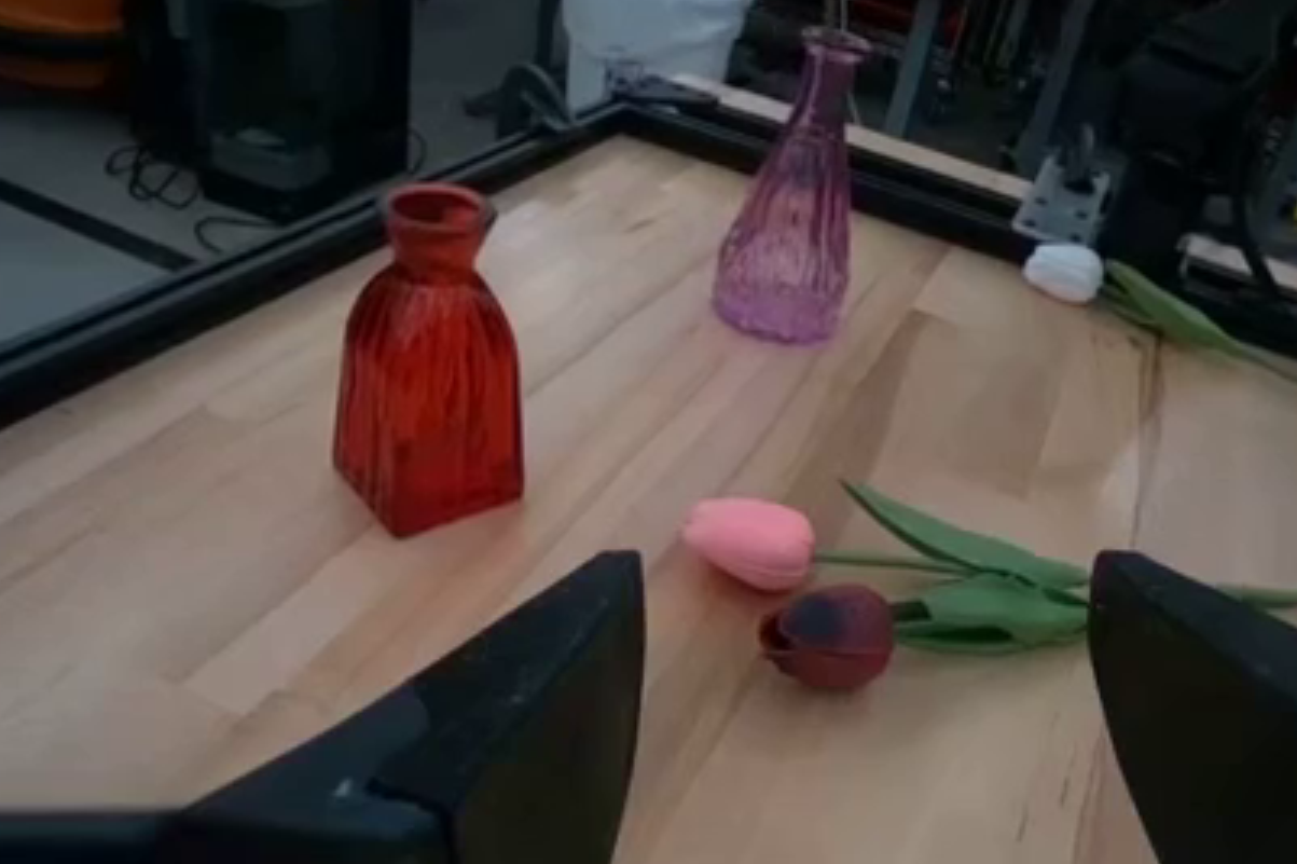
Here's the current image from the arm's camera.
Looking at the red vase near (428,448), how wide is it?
~0.054 metres.
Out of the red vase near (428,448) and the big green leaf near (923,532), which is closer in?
The red vase.
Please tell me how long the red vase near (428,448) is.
~0.115 metres.
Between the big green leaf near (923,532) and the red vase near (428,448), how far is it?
~0.189 metres.
